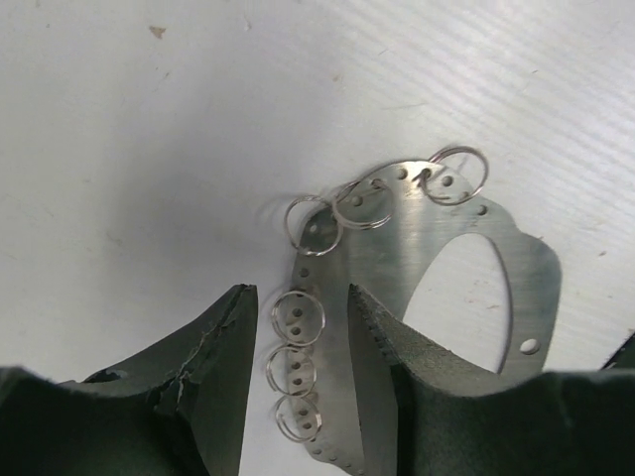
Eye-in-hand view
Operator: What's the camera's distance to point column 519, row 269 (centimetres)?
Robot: Looks like 18.1 cm.
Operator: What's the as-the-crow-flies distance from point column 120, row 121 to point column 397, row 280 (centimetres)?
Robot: The distance is about 12.1 cm.
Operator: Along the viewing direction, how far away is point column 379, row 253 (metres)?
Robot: 0.174 m from the camera.
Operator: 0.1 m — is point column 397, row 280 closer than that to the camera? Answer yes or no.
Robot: no
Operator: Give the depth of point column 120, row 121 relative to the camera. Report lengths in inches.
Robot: 5.8 in or so.
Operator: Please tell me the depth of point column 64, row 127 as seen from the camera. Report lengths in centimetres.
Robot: Around 14.6 cm.
